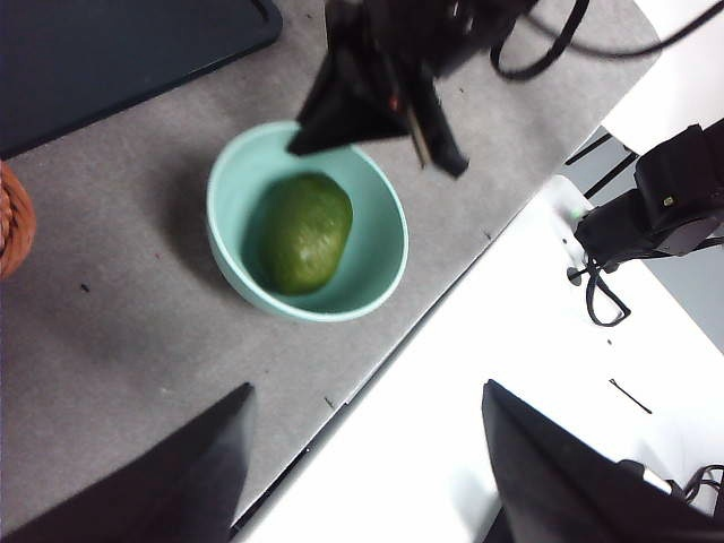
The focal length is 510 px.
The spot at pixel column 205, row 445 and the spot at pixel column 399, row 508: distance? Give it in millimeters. 272 millimeters.
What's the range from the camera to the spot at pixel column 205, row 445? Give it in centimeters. 9.2 centimeters.
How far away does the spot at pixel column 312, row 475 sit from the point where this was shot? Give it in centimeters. 31.1 centimeters.
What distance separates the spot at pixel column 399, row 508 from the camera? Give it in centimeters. 33.1 centimeters.
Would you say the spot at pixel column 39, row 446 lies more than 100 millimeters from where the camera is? Yes.
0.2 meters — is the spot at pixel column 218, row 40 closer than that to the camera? No.
